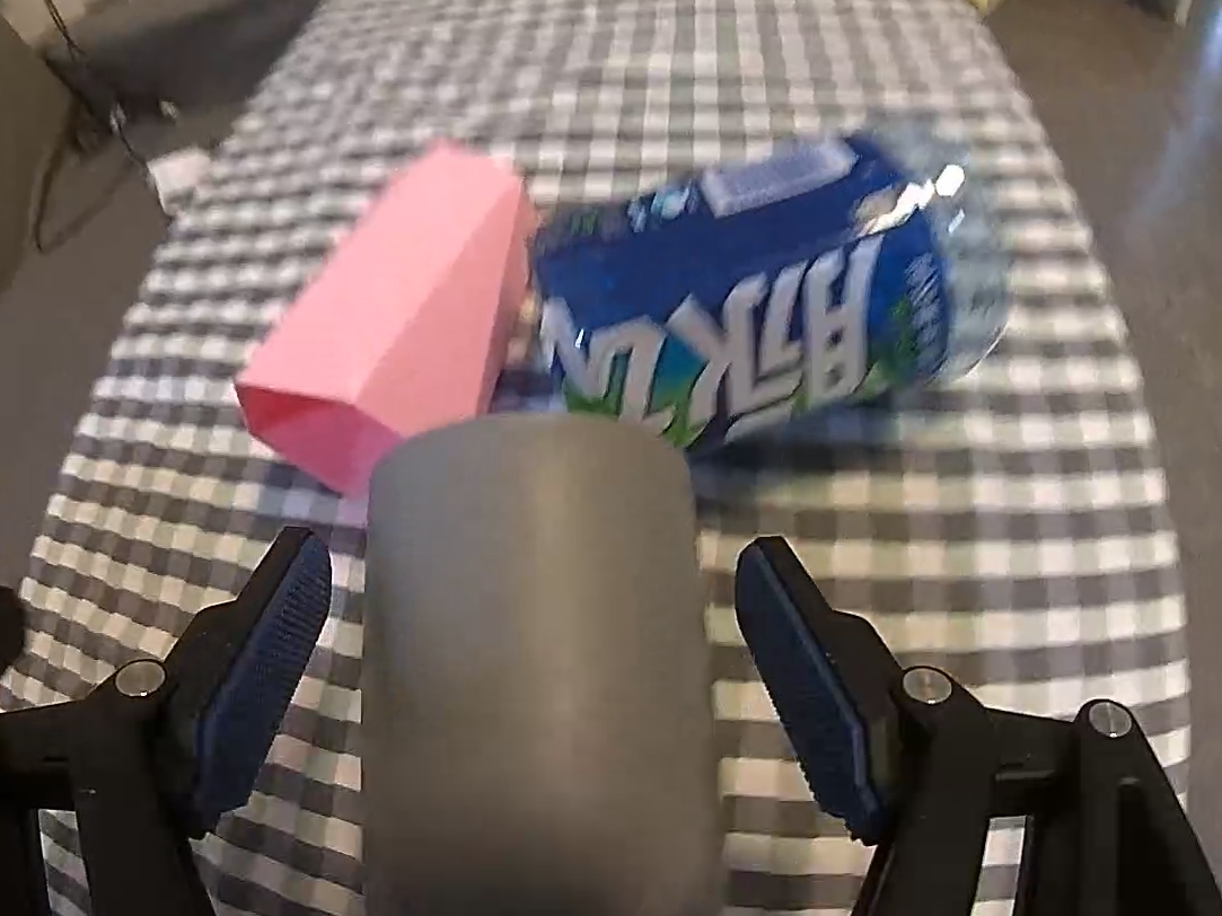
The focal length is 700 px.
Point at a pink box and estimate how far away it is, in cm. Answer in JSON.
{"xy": [395, 336], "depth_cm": 15.9}
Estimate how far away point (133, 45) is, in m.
0.751
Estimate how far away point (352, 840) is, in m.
0.145
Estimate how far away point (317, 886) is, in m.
0.138
